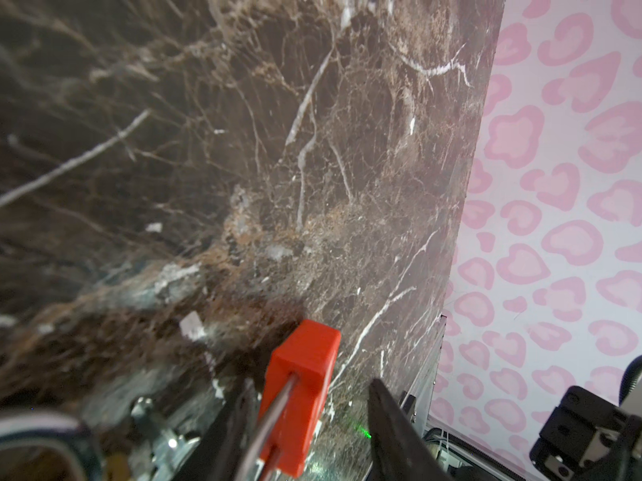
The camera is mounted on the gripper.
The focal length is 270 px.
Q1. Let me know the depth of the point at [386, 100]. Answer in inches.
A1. 6.3

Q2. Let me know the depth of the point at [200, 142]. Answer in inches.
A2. 3.0

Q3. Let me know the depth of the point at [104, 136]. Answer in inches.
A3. 2.3

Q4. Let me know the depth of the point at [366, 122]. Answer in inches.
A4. 5.8

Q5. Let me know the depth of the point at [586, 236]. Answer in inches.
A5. 17.7

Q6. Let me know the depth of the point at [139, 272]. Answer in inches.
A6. 2.8

